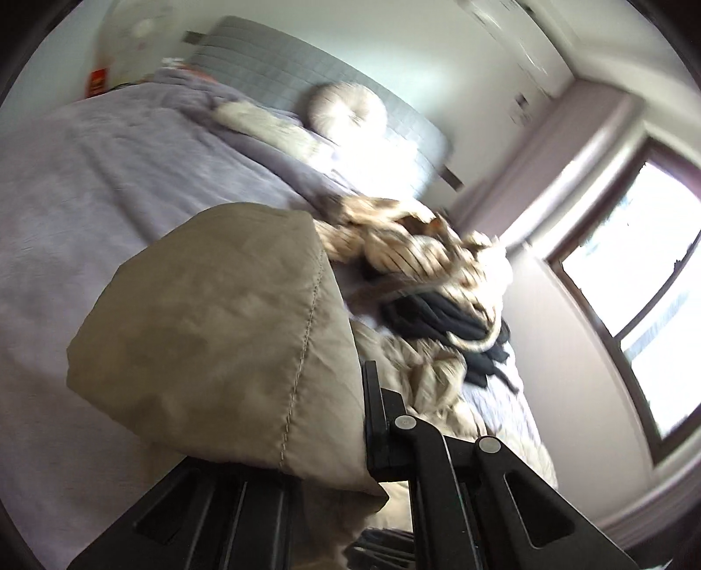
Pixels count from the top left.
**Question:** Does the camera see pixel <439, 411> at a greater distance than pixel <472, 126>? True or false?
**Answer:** false

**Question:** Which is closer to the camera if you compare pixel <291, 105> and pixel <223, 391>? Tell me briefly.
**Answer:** Closer: pixel <223, 391>

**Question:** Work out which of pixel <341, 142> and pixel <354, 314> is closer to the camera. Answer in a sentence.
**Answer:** It's pixel <354, 314>.

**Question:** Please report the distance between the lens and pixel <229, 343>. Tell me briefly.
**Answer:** 8.4 cm from the camera.

